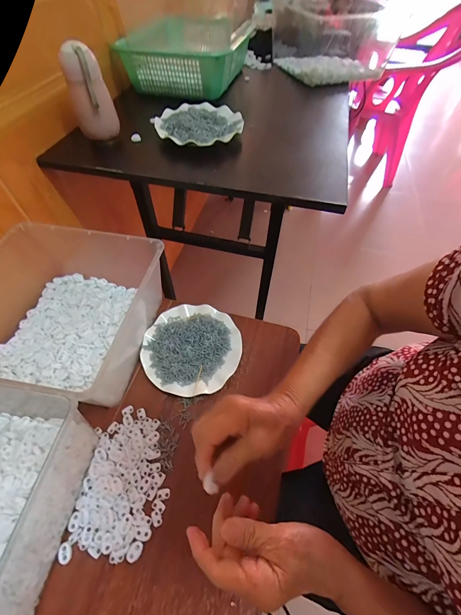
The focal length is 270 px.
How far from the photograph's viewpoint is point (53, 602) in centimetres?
33.9

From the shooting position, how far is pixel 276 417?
0.922ft

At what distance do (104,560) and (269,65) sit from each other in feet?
4.215

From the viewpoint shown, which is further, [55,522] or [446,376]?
[55,522]

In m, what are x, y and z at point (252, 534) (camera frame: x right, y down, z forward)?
(0.020, 0.205, 0.247)

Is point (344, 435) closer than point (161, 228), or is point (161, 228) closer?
point (344, 435)

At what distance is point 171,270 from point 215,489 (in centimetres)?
89.4

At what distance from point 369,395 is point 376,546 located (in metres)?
0.157

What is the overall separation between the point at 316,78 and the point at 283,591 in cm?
107.3

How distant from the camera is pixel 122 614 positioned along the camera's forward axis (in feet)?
1.100

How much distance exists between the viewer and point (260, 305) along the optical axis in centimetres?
89.2

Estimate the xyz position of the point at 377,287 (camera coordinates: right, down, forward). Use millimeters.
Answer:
(191, -26, 355)

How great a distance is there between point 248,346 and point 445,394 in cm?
34.2

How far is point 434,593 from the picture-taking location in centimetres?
25.5

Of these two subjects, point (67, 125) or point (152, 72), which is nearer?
point (67, 125)

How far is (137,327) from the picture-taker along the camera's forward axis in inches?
20.51

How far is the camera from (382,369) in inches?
14.84

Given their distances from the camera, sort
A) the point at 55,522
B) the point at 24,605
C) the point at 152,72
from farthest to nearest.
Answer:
the point at 152,72, the point at 55,522, the point at 24,605

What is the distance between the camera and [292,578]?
225 mm

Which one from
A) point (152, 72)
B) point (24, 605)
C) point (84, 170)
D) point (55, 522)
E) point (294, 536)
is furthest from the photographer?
point (152, 72)

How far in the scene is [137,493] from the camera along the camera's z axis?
399 mm

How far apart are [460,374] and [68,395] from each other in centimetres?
41.9

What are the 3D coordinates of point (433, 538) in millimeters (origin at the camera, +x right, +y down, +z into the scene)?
(174, 198, 235)
